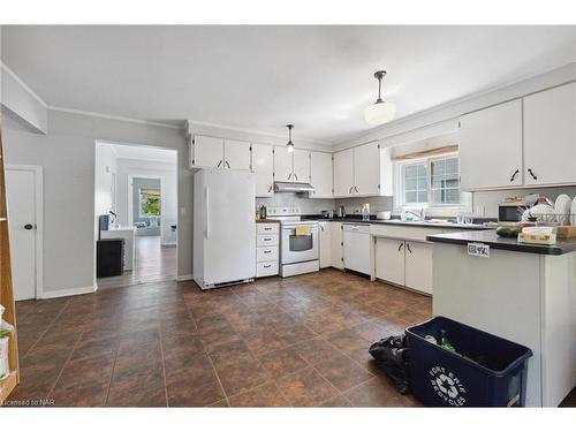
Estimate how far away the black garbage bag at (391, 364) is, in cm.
158.7
